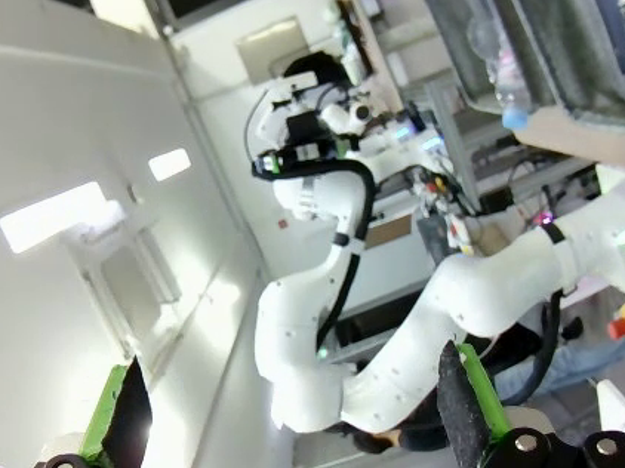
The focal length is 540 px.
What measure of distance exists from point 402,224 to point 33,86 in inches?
101.74

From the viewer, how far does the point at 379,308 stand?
18.955 feet

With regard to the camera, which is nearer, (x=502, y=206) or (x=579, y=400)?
(x=502, y=206)

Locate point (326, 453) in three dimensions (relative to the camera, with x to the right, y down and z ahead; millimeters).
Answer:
(132, 1777, 4148)

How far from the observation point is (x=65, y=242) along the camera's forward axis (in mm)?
2698

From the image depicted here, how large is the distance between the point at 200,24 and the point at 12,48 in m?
3.03

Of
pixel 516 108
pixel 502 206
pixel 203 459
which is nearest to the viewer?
pixel 516 108

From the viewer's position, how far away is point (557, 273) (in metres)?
0.81

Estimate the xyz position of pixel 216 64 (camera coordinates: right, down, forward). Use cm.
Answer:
(-106.6, -191.8, 586.6)

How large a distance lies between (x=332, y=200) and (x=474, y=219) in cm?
163.7

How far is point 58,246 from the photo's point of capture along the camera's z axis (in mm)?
2624

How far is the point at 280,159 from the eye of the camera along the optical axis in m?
0.85

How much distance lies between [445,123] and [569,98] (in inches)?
65.79

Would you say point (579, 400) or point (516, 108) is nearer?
point (516, 108)

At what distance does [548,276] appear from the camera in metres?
0.81

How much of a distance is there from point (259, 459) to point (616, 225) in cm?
347.3

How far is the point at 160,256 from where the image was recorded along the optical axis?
11.700 ft

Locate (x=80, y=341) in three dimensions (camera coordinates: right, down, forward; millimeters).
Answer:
(-1131, 535, 2463)

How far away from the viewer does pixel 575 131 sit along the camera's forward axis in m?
0.70

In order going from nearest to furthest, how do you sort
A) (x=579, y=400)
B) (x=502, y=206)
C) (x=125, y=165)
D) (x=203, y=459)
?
1. (x=502, y=206)
2. (x=203, y=459)
3. (x=579, y=400)
4. (x=125, y=165)

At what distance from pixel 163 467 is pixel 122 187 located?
6.456ft

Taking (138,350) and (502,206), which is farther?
(138,350)

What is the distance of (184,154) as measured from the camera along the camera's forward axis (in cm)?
521.4
